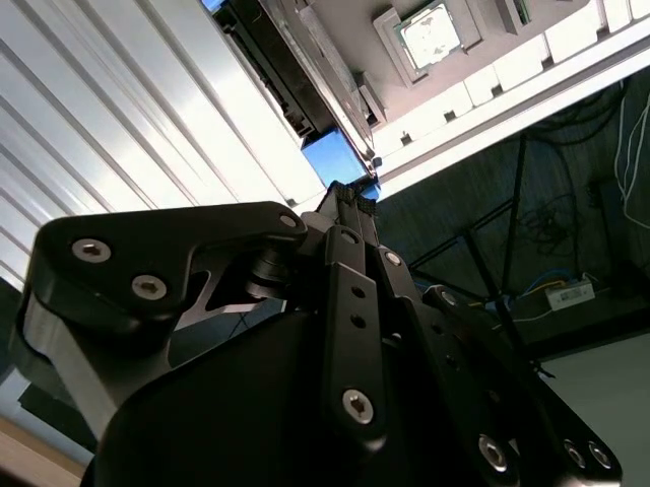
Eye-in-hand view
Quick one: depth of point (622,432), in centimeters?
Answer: 132.5 cm
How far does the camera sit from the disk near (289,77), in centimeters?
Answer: 17.3 cm
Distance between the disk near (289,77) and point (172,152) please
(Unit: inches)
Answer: 8.7 in
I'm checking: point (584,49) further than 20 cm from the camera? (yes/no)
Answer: Yes
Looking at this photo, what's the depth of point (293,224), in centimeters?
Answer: 11.3 cm
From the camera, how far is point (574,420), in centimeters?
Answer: 8.9 cm
